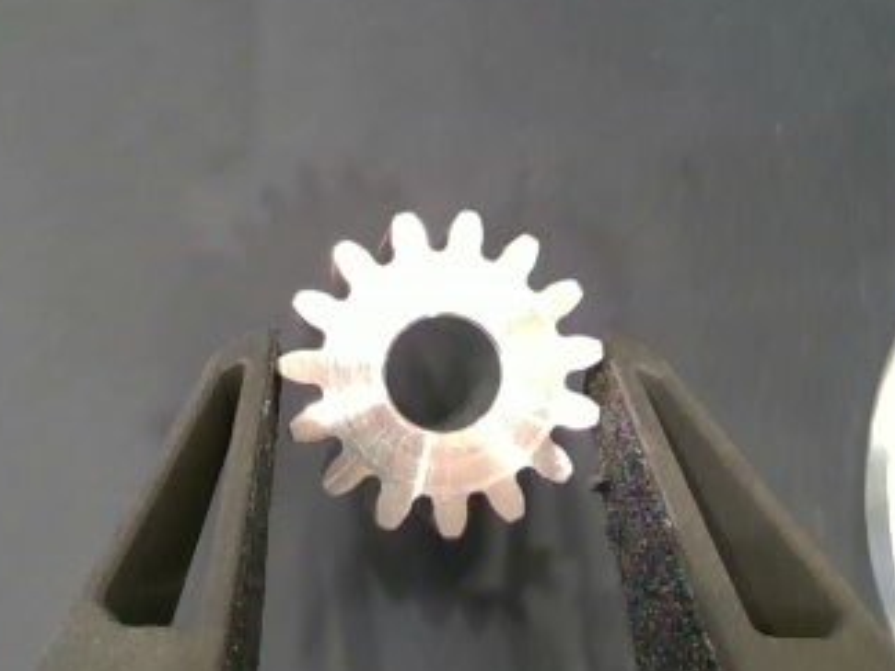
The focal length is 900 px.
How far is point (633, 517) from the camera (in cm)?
10.3
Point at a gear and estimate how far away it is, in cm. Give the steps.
Pixel: (446, 462)
Opposite edges: (440, 249), (440, 531)
Size in pixels = 531 - 249 = 282 px
True size ≈ 3.8 cm
Depth = focal length * true size / size in pixels = 900 * 3.8 / 282 = 12.1 cm
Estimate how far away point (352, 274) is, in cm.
12.0
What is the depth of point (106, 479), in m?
0.165
